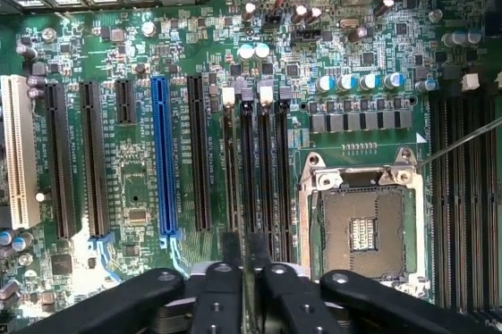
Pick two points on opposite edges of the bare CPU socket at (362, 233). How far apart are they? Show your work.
Real size: about 4.8 cm
Edge pixels: (324, 233), (402, 233)
Apparent size = 402 - 324 = 78 px
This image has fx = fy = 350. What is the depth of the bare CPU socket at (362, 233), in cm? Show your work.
Distance from the camera = focal length * real size / apparent size = 350 * 4.8 / 78 = 21.5 cm
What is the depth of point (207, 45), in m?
0.208
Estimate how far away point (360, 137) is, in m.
0.211
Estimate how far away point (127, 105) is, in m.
0.202
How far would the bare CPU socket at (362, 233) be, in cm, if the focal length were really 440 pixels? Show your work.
Distance from the camera = focal length * real size / apparent size = 440 * 4.8 / 78 = 27.1 cm
